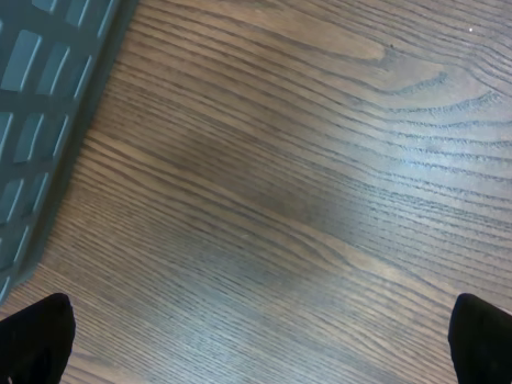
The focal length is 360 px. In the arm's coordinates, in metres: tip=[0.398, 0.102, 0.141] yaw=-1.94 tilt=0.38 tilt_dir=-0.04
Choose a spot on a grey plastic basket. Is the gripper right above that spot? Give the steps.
Grey plastic basket: at (11, 48)
Where the gripper would land: (283, 216)
Error right in the picture ≈ -0.104 m
Error up in the picture ≈ 0.084 m
Picture right, in the arm's axes = (cos(yaw), sin(yaw)) = (cos(-1.94), sin(-1.94)) = (-0.361, -0.933)
Picture up, in the arm's axes = (-sin(yaw), cos(yaw)) = (0.933, -0.361)
Move = error right * picture right + error up * picture up = -0.104 * (-0.361, -0.933) + 0.084 * (0.933, -0.361) = (0.116, 0.067) m
Goal = tip + move = (0.398, 0.102) + (0.116, 0.067) = (0.514, 0.169) m
Distance to move = sqrt(0.116^2 + 0.067^2) = 0.134 m
Lined up (within 0.02 m)? 0.134 >= 0.02, so no
